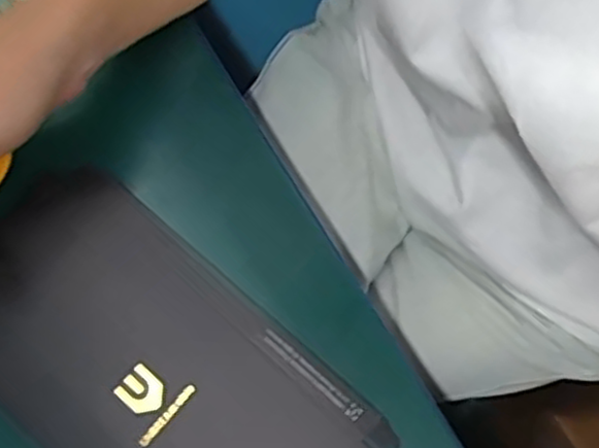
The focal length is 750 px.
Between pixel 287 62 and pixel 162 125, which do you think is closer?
pixel 162 125

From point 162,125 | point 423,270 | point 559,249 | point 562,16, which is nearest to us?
point 562,16

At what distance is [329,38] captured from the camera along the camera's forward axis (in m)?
0.557

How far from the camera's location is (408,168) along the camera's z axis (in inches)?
19.81

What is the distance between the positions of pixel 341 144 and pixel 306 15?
142mm

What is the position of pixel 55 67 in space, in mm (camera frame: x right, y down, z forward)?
(-104, -67, 318)

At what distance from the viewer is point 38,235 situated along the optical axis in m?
0.383

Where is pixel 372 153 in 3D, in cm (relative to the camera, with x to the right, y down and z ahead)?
(5.0, -4.8, 51.5)

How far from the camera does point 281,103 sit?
53.4cm

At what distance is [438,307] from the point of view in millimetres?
536

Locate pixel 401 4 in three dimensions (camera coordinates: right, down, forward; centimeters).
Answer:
(5.2, -11.3, 38.3)

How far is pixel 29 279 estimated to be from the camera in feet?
1.277

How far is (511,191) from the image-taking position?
47.0 centimetres

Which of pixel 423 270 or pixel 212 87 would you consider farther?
pixel 423 270

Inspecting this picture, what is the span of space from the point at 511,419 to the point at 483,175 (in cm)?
40.5

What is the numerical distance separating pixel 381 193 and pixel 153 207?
0.191 meters

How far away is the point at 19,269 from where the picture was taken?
1.266ft

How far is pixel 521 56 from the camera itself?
352mm

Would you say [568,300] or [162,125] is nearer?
[162,125]

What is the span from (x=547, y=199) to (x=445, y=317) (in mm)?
114

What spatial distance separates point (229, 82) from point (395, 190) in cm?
16.7

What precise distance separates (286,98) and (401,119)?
85mm

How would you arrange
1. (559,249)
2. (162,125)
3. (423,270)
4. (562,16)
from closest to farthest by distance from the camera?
(562,16) < (162,125) < (559,249) < (423,270)
